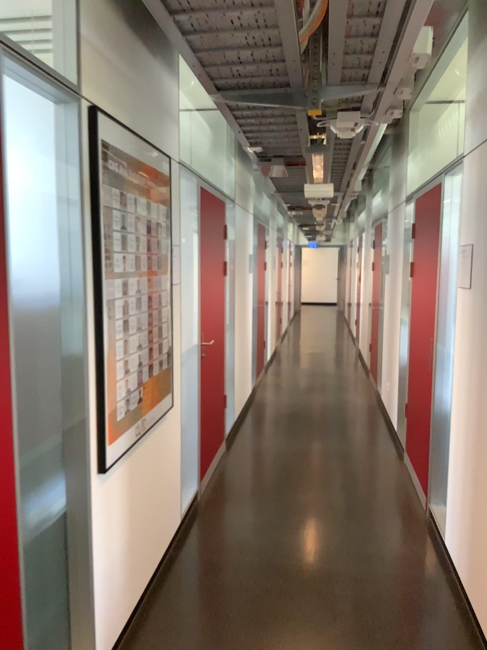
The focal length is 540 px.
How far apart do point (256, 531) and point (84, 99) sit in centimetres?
254

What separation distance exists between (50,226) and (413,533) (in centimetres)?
270

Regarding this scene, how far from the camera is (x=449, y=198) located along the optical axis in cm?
326

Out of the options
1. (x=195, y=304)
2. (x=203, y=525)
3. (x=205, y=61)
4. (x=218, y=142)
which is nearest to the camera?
(x=205, y=61)

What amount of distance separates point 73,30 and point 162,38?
0.92 m

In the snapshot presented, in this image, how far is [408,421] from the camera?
14.2ft

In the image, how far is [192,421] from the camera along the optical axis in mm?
3498

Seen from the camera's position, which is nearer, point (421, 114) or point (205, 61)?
point (205, 61)

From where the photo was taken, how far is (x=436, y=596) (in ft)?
8.63

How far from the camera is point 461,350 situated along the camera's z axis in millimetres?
2721

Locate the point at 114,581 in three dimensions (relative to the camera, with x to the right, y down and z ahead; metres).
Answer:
(-0.52, 1.07, 2.21)

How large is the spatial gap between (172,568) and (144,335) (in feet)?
4.30

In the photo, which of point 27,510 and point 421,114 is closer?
point 27,510

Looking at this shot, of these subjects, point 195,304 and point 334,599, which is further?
point 195,304

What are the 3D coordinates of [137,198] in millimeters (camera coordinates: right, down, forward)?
(-442, -502, 2285)

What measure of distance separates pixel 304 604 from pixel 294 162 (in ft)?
9.52

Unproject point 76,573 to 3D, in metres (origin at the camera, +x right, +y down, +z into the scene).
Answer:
(-0.61, 0.93, 1.99)

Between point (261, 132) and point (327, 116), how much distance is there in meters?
0.51

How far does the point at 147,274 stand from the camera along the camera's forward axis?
2.42 meters

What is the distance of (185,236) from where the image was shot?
318 cm

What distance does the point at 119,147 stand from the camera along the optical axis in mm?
2107

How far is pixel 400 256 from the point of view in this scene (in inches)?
179

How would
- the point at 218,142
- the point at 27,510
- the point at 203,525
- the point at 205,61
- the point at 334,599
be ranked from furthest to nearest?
the point at 218,142
the point at 203,525
the point at 334,599
the point at 205,61
the point at 27,510
